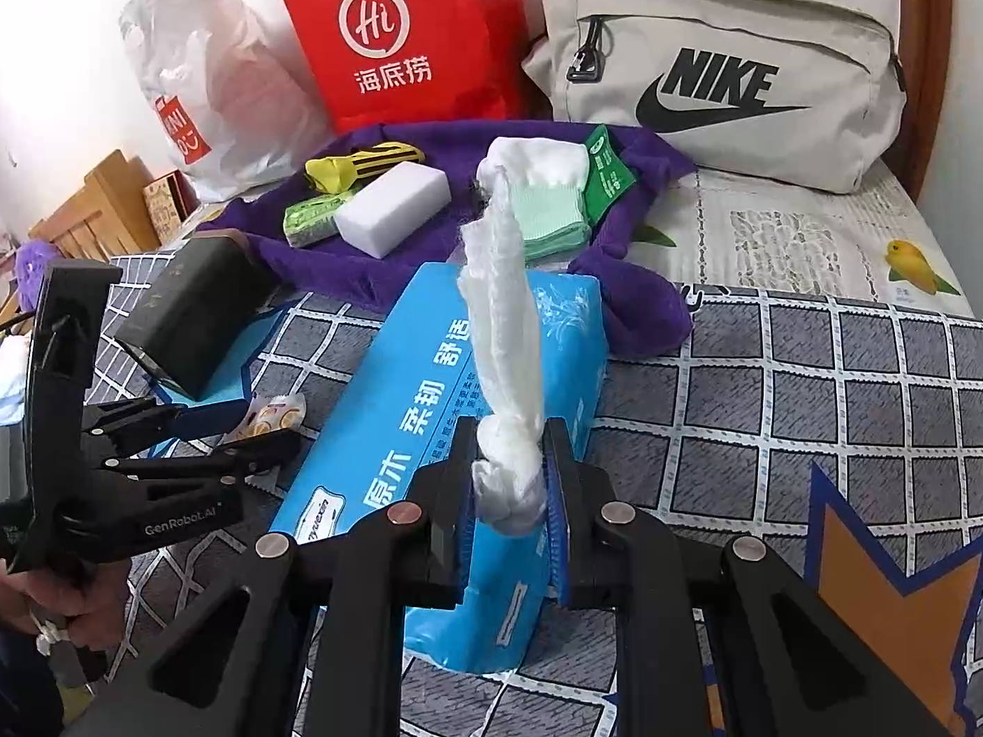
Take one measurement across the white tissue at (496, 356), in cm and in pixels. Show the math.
Physical size ≈ 1.9 cm
Edge pixels: (474, 358), (539, 353)
Size in pixels = √((539 − 474)² + (358 − 353)²) = 65 px
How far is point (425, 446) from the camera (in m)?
0.133
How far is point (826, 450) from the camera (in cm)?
15.3
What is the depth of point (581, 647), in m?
0.124
